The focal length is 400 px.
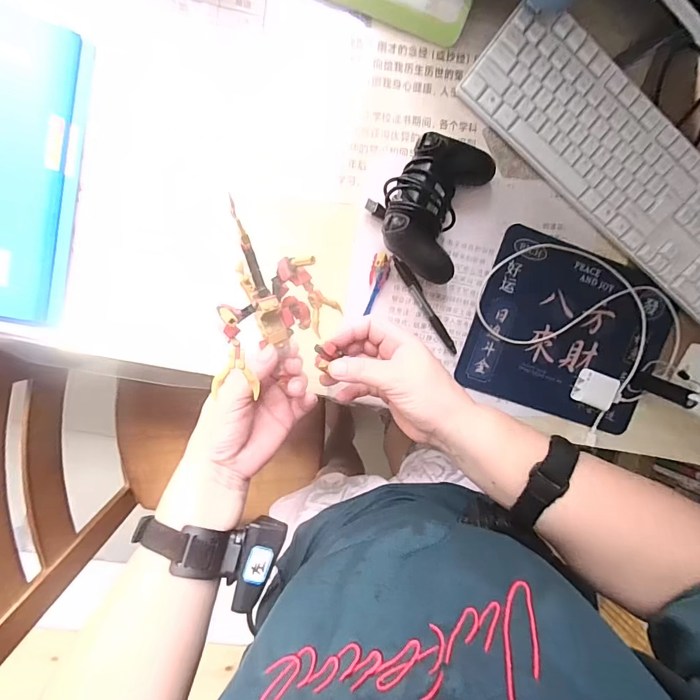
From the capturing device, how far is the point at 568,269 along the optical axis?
19.80 inches

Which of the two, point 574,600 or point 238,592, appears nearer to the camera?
point 574,600

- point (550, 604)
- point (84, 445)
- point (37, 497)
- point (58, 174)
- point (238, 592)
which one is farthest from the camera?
point (84, 445)

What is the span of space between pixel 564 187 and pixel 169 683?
23.48 inches

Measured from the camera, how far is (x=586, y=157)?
45.5 cm

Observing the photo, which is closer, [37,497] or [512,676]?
[512,676]

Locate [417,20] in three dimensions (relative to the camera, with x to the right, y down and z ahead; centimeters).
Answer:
(7.2, -35.3, 42.8)

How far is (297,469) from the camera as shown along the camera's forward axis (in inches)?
32.77

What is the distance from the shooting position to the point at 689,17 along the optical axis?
0.384 m

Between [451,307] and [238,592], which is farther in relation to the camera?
[451,307]

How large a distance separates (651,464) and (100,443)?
109.4 cm

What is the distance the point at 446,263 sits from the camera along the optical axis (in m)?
0.442

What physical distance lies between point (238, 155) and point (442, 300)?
0.305 meters

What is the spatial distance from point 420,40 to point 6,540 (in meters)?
0.807

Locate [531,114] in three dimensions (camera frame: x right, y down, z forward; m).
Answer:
(0.201, -0.262, 0.443)

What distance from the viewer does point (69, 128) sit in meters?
0.424

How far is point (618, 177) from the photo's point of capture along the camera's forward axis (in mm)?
461

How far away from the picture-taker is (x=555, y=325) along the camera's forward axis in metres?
0.513

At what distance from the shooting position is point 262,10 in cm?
43.3

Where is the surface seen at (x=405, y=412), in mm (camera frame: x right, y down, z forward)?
(45, 51, 327)

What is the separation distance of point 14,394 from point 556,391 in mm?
714

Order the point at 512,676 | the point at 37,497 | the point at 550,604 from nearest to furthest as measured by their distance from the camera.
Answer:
the point at 512,676, the point at 550,604, the point at 37,497

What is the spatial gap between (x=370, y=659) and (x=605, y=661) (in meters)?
0.117
